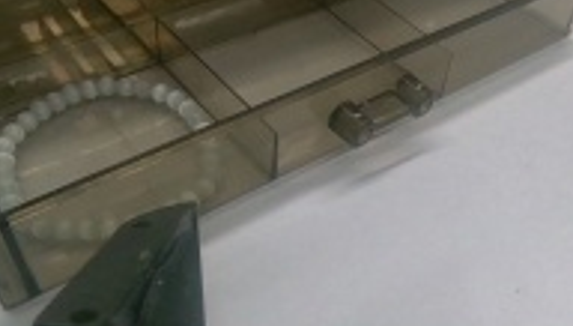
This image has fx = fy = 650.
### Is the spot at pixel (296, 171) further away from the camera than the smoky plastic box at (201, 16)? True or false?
false

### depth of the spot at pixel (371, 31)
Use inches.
The spot at pixel (371, 31) sits 10.0 inches from the camera.

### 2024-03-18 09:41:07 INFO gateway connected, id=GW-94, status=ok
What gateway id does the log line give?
GW-94

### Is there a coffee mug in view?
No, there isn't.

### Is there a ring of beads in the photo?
Yes, a ring of pale beads is on the left.

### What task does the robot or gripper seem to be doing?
It seems to be opening or closing a see-through plastic drawer.

